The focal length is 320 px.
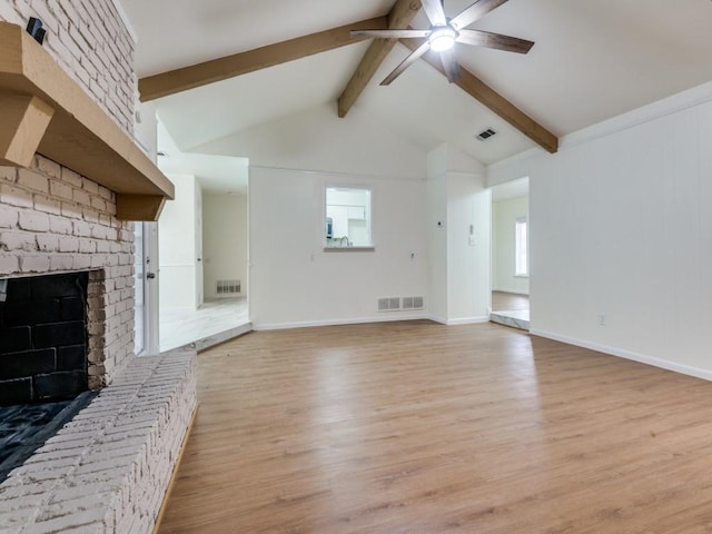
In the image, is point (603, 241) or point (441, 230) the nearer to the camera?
point (603, 241)

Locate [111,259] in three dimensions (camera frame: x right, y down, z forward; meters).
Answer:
(-1.45, -0.04, 1.93)

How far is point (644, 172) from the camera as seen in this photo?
10.8ft

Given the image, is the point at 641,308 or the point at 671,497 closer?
the point at 671,497

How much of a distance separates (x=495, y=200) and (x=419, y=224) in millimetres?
4307

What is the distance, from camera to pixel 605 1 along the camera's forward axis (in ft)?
8.40

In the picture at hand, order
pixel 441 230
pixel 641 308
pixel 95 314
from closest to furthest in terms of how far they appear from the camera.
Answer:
pixel 95 314
pixel 641 308
pixel 441 230

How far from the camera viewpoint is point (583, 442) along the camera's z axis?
1.88 meters

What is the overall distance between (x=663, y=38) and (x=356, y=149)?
3695mm

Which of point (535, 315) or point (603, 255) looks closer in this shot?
point (603, 255)

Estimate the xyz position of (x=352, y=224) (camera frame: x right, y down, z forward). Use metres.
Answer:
(-0.09, -0.94, 7.16)

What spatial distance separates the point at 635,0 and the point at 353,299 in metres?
4.45

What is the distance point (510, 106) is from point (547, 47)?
3.09 feet

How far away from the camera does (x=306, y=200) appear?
16.6 feet

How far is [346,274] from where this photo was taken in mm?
5324

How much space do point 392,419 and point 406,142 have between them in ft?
15.6

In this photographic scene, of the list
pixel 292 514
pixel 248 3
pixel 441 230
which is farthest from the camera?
pixel 441 230

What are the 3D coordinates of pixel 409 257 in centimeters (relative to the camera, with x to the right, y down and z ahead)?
(94, -17, 567)

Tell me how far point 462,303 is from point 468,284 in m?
0.34

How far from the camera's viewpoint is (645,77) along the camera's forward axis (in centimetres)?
300

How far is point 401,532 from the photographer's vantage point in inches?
50.3

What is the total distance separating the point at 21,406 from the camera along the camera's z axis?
154 cm

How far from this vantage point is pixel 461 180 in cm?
532
